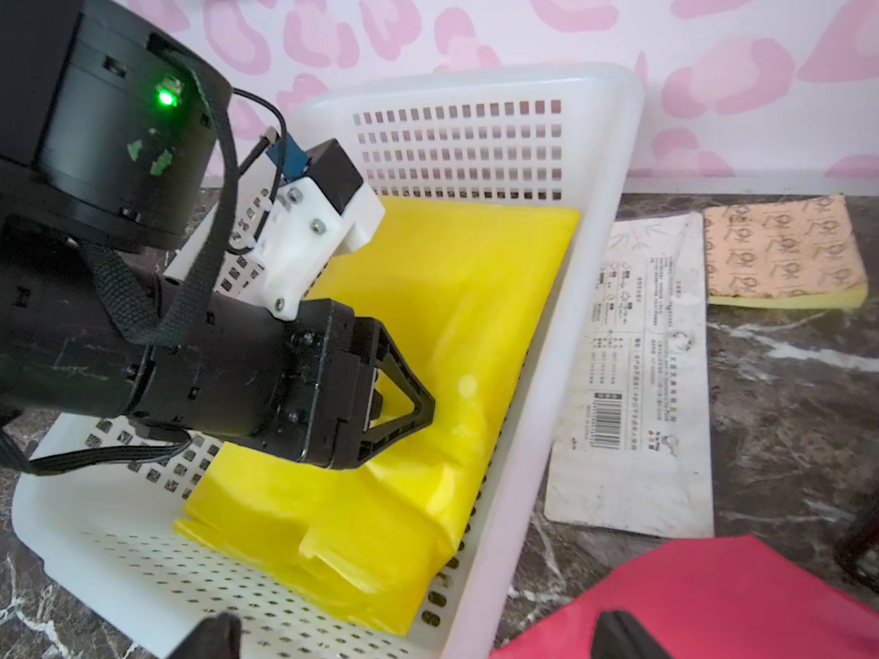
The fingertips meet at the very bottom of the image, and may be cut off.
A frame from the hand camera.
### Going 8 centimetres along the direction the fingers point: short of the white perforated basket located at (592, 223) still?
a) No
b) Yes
b

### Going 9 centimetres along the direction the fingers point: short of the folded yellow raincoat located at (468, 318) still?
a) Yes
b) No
a

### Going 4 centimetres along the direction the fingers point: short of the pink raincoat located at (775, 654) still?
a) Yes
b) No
a

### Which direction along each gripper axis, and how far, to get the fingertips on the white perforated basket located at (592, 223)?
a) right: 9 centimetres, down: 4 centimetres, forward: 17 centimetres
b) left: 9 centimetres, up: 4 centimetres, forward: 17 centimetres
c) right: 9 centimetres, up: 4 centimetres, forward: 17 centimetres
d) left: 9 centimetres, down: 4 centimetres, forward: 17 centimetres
c

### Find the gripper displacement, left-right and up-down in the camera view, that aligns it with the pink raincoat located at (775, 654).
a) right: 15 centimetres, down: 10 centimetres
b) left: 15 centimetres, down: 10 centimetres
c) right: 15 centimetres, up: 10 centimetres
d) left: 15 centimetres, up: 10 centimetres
a

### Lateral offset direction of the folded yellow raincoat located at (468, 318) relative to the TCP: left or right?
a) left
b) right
b

